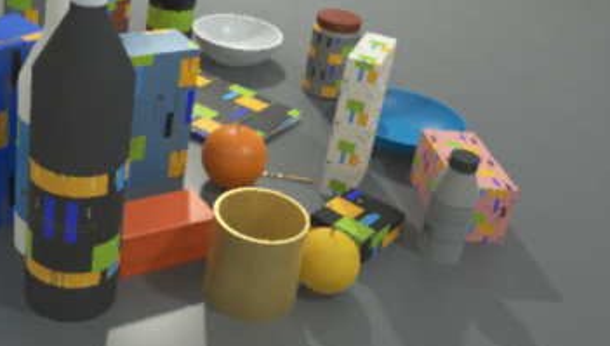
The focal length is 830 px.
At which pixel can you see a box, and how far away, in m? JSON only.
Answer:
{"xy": [357, 113], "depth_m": 0.960}

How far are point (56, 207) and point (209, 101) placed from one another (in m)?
0.493

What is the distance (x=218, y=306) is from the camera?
0.806 metres

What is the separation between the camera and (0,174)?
0.810 metres

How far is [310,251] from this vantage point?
832 mm

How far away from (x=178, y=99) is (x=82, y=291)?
27.7cm

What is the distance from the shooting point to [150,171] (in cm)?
96.2

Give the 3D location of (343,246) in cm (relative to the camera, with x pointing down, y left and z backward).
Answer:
(7.0, -3.5, -83.6)

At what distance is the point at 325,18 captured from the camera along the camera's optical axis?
3.932ft

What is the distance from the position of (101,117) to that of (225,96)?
53.4 centimetres

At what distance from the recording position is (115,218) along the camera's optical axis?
0.722 metres

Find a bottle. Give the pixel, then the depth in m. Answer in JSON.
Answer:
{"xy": [79, 160], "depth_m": 0.665}

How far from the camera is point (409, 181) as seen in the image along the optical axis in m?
1.087

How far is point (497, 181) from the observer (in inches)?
38.39

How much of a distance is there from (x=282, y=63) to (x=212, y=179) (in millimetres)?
419

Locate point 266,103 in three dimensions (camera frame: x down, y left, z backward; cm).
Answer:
(-9.8, 5.4, -118.3)
